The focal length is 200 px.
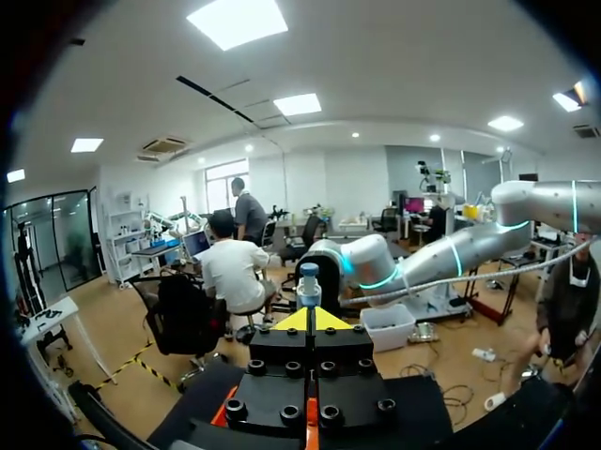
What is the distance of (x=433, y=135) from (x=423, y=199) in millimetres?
1670

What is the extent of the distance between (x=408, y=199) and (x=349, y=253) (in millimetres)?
4734

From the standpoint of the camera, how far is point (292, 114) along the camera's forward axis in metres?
2.69

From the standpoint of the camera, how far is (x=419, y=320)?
157.9 centimetres

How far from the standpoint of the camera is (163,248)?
231.5 centimetres

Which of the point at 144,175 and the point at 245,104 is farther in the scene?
the point at 144,175

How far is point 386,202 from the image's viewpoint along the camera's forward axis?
4.76 meters

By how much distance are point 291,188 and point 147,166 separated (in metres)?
3.85

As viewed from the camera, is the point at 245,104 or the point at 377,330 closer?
the point at 377,330

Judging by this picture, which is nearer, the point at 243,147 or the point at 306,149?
the point at 243,147

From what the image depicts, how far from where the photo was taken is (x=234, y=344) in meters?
1.57

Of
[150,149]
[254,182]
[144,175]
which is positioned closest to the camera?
[150,149]

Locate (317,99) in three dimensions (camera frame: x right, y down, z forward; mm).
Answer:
(113, -1883, 2327)

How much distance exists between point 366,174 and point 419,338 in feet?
13.58

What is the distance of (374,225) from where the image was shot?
4.35 metres

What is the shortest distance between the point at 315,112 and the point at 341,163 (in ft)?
6.84

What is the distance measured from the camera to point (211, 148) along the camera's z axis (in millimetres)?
3505

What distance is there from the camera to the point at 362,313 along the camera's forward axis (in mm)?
1522

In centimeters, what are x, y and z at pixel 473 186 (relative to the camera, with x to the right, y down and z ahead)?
(464.3, -136.9, 411.0)

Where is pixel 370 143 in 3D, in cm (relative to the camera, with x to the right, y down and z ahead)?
(149.7, -223.7, 440.7)

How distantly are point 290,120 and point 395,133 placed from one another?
85.76 inches

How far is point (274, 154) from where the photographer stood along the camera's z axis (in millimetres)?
4915

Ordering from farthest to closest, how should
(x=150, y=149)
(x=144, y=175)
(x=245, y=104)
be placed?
(x=144, y=175) > (x=150, y=149) > (x=245, y=104)
